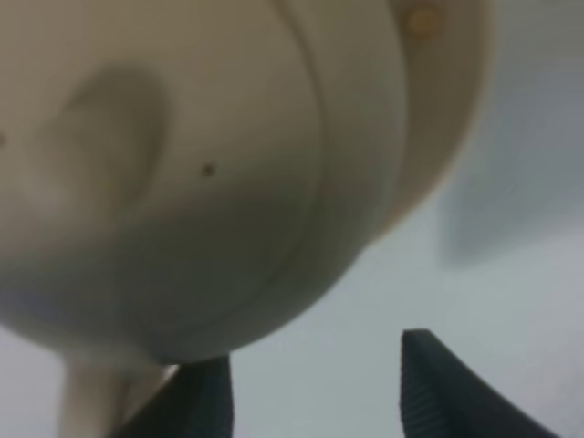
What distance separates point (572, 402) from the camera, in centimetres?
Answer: ~17.0 cm
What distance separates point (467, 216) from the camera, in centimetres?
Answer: ~15.2 cm
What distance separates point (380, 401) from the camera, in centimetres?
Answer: ~17.9 cm
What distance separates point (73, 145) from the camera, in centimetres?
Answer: ~8.1 cm
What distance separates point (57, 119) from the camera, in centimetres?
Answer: ~8.1 cm
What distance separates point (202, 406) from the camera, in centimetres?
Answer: ~9.1 cm
